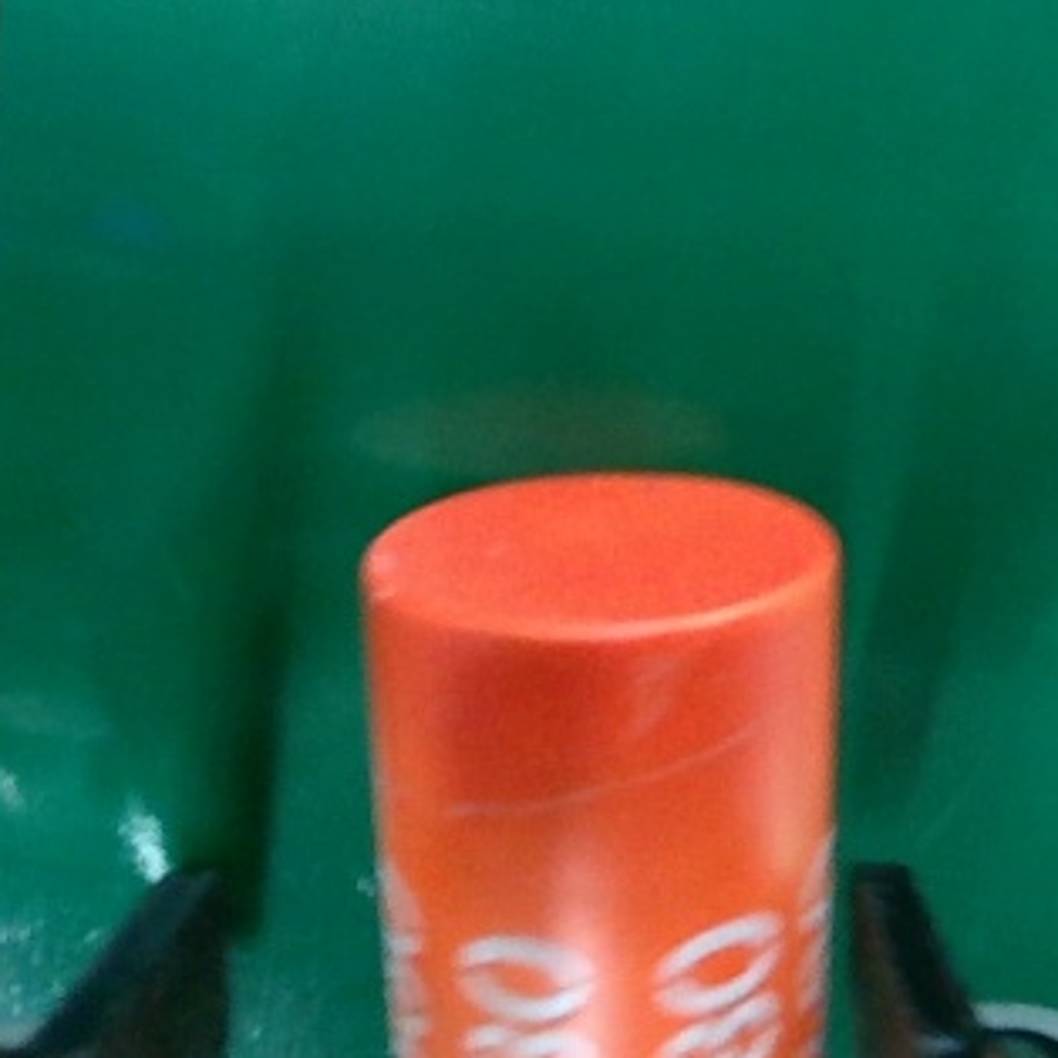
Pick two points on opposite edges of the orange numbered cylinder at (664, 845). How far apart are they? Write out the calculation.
Physical size ≈ 4.3 cm
Edges: (379, 845), (833, 845)
Apparent size = 833 − 379 = 454 px
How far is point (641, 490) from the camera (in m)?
0.140
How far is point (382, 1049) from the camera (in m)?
0.163
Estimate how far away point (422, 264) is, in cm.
13.8
